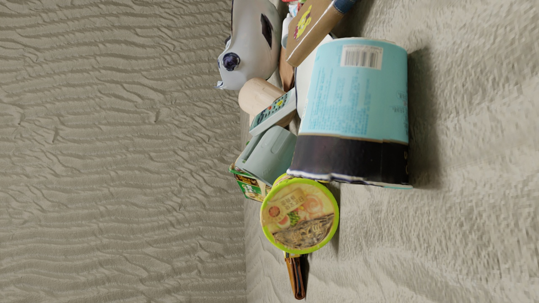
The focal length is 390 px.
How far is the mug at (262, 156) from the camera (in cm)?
75.4
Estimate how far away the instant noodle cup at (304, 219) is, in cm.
60.2
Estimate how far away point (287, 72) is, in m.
0.848
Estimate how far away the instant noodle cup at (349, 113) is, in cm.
34.6
